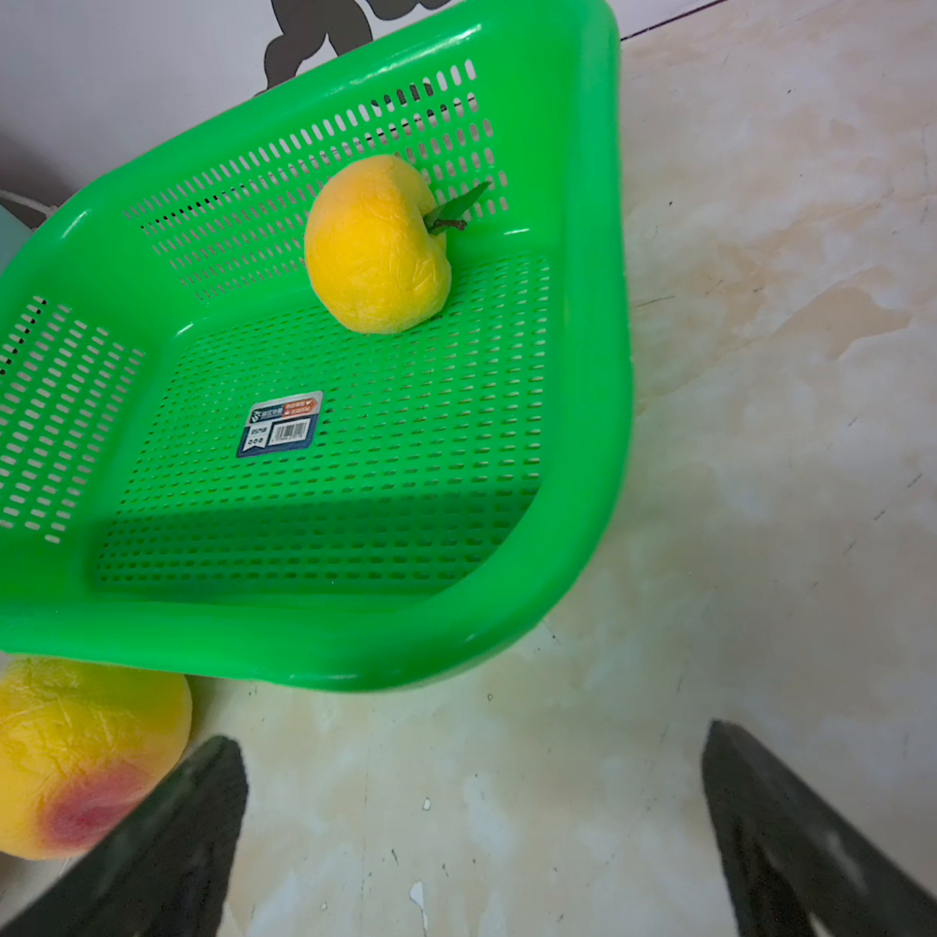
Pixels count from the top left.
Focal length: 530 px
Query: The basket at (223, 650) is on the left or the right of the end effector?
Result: Left.
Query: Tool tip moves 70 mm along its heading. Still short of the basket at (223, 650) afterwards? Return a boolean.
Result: False
